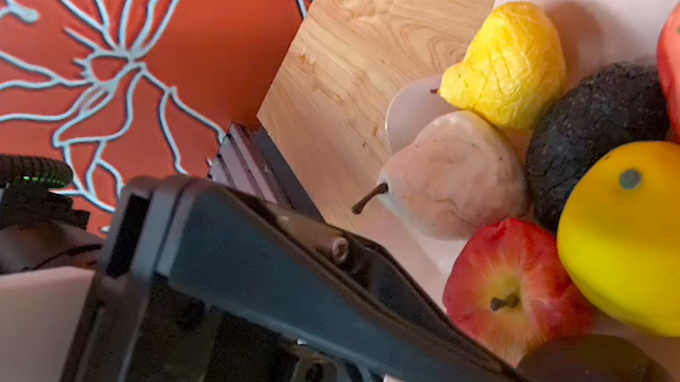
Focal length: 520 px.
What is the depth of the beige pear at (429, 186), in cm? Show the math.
True span ≈ 7.1 cm
Edge pixels: (380, 204), (516, 156)
Apparent span = √((516 − 380)² + (204 − 156)²) = 144 px
Depth = focal length × true span ÷ apparent span = 520 × 7.1 ÷ 144 = 25.6 cm
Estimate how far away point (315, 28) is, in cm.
56.5
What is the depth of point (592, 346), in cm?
18.7
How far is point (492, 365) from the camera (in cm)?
10.0
